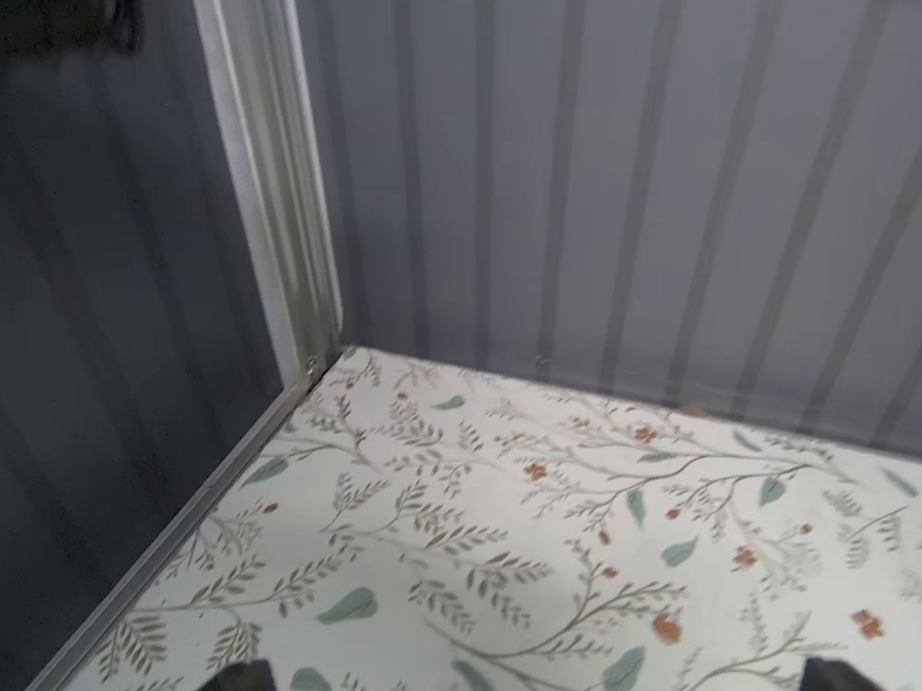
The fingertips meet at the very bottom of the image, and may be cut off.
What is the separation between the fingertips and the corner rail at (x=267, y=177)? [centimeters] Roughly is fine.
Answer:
42
